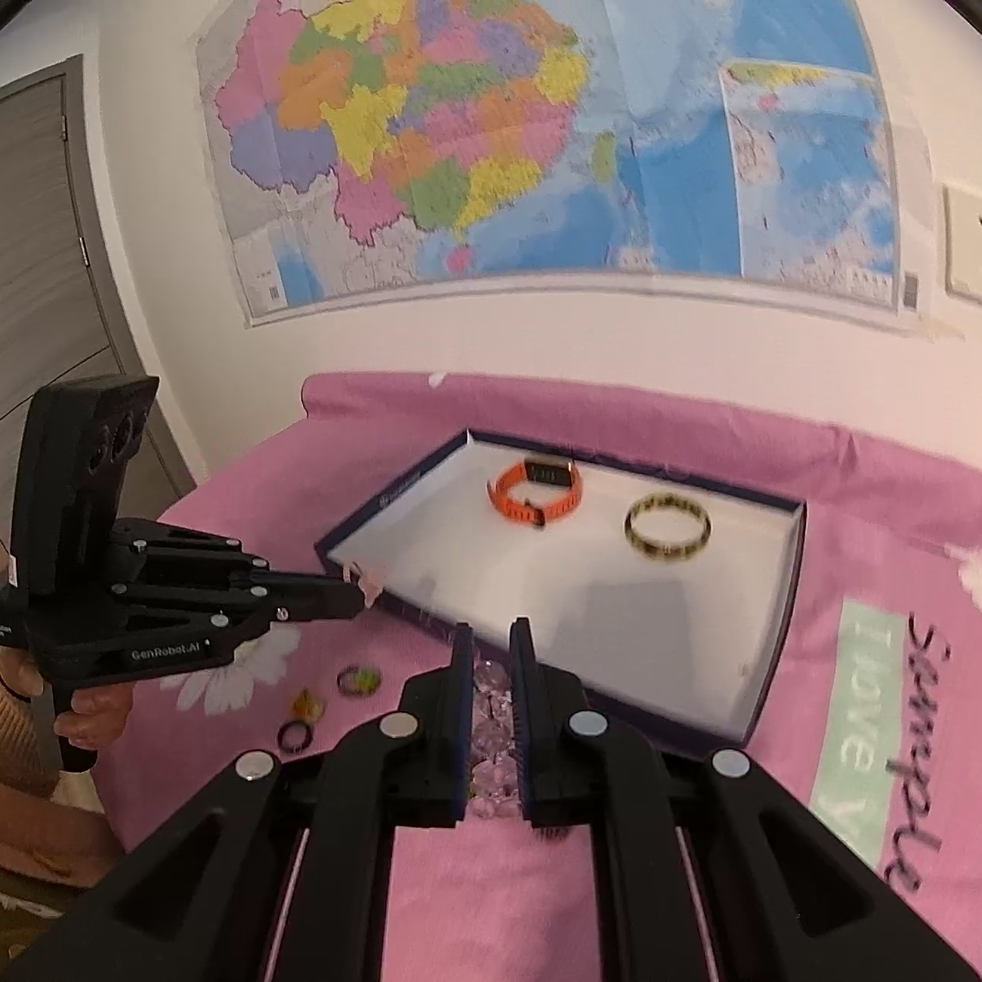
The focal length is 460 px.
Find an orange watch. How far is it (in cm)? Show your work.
Location: (550, 472)
Endpoints: (501, 513), (576, 468)
Size in the image = √((576 - 501)² + (513 - 468)²) = 87 px
Physical size ≈ 7.0 cm
Depth = focal length × physical size / size in the image = 460 × 7.0 / 87 = 37.0 cm
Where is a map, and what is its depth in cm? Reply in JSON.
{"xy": [390, 144], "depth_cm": 36.9}
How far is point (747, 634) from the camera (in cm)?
23.1
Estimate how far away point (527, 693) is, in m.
0.088
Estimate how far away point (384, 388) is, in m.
0.574
